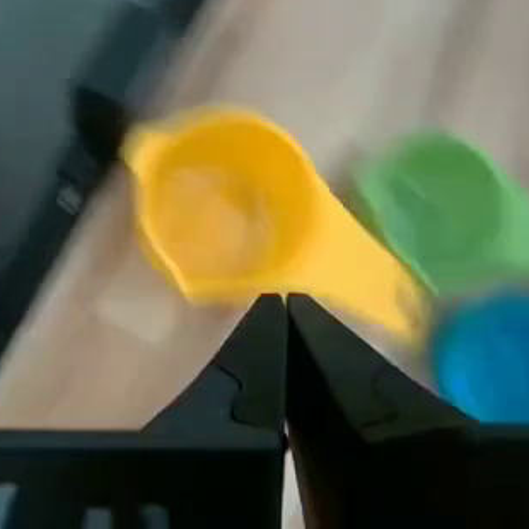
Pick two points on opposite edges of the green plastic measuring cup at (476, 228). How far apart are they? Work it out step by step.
Real size ≈ 6.8 cm
Endpoints: (430, 289), (513, 181)
Size in pixels = √((513 - 430)² + (289 - 181)²) = 136 px
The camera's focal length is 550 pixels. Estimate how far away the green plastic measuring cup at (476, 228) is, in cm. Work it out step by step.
Depth = focal length × real size / size in pixels = 550 × 6.8 / 136 = 27.5 cm
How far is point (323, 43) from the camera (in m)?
0.303
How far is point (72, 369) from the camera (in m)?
0.228
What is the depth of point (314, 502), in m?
0.077
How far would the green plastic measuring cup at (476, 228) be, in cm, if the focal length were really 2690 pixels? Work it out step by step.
Depth = focal length × real size / size in pixels = 2690 × 6.8 / 136 = 134.5 cm
